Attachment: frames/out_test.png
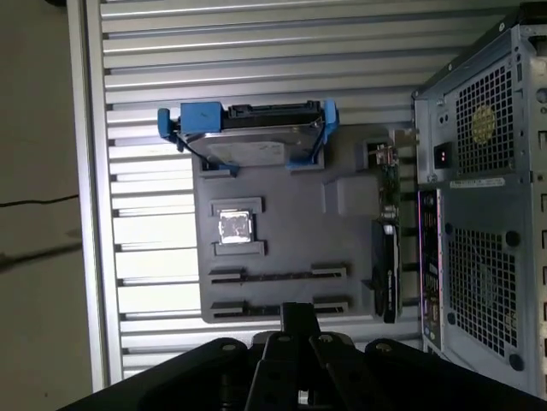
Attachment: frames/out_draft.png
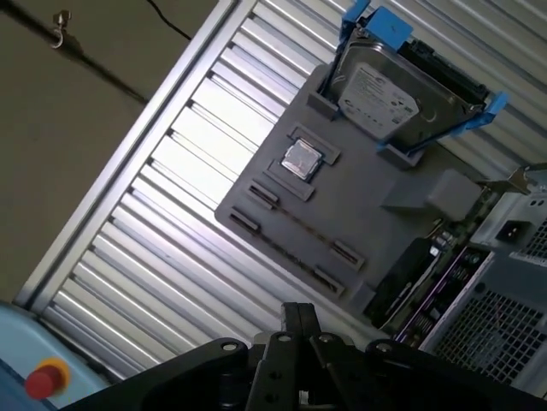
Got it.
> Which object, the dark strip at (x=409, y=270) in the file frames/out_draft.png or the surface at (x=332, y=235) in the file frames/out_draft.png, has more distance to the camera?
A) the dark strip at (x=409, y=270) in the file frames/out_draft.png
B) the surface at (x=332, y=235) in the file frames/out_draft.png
B
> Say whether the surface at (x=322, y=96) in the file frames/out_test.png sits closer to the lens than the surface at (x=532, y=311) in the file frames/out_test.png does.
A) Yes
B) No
B
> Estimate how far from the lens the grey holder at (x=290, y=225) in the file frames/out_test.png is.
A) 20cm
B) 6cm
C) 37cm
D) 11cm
C
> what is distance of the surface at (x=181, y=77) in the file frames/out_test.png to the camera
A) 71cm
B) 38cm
B
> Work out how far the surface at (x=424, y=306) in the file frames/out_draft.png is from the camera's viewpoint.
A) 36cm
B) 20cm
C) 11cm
A
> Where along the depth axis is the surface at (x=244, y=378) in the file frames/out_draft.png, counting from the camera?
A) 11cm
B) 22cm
A
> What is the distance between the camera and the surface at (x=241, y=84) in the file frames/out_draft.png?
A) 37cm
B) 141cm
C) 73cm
A
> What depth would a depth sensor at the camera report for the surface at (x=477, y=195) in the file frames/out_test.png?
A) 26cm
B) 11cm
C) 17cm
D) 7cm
A
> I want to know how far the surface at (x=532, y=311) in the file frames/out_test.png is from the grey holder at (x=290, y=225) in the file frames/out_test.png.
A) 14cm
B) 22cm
B
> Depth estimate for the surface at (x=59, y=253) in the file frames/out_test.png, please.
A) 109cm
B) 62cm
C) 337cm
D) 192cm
B
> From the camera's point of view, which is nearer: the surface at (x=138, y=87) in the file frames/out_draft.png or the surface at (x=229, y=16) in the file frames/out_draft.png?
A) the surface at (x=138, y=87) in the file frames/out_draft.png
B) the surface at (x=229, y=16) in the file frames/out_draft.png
B
